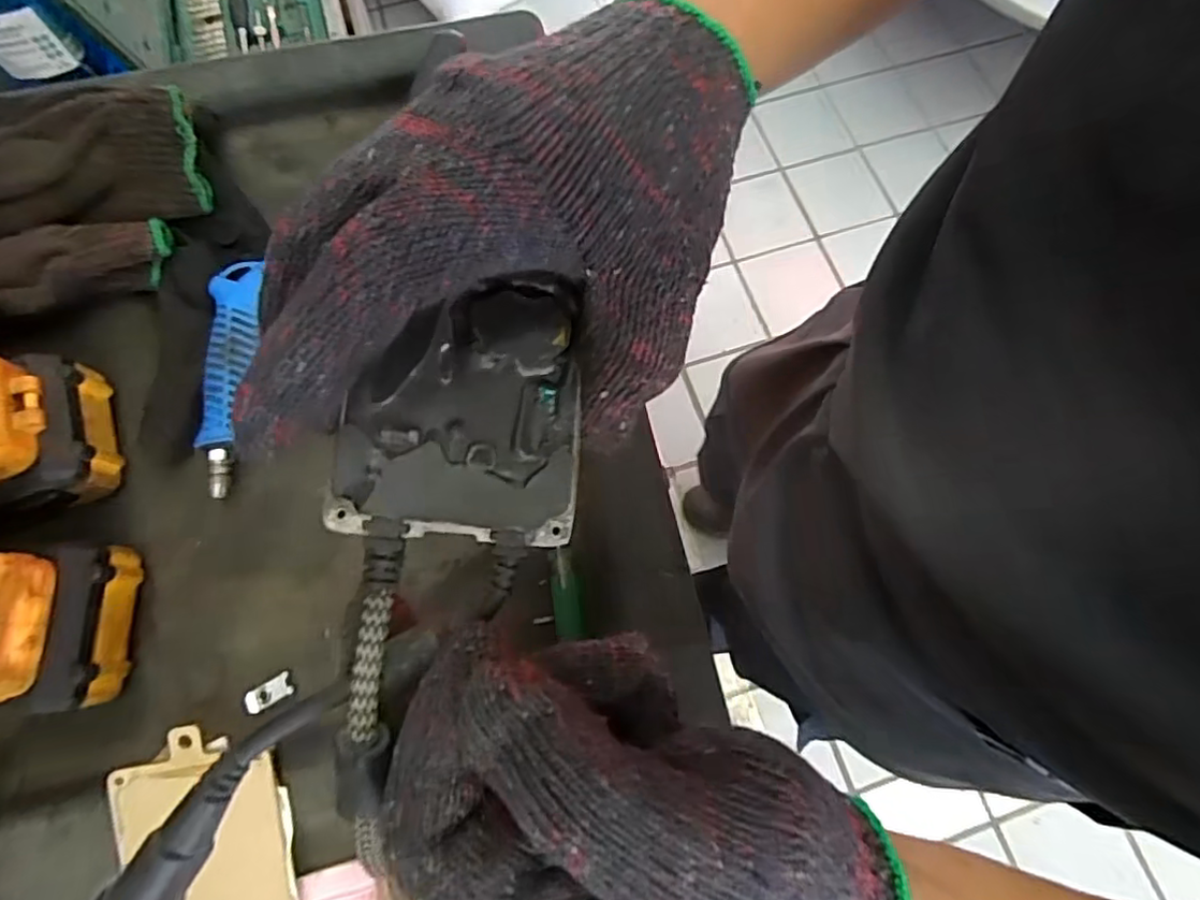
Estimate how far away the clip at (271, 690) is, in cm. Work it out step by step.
Opposite edges: (244, 707), (293, 680)
True size ≈ 2.9 cm
Size in the image = √((293 - 244)² + (707 - 680)²) = 56 px
Focal length ≈ 660 px
Distance from the camera = focal length × true size / size in the image = 660 × 2.9 / 56 = 34.2 cm
